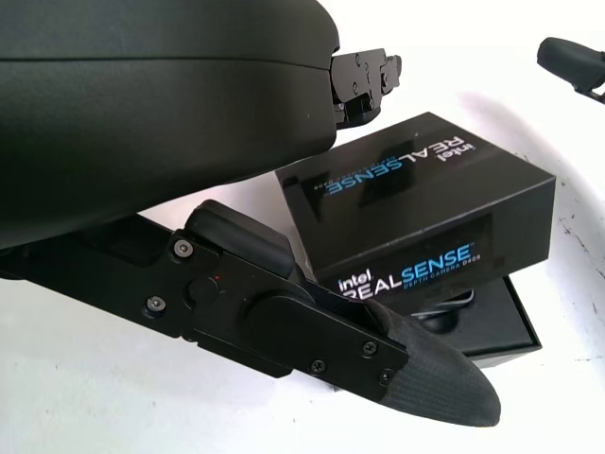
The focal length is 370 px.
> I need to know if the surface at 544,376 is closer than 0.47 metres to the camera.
Yes
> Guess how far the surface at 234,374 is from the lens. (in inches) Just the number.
7.1
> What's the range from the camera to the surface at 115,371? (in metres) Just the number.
0.177
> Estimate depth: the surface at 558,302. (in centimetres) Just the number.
22.1
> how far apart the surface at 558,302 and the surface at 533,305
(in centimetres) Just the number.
1.7
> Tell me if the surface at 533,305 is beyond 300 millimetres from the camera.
No
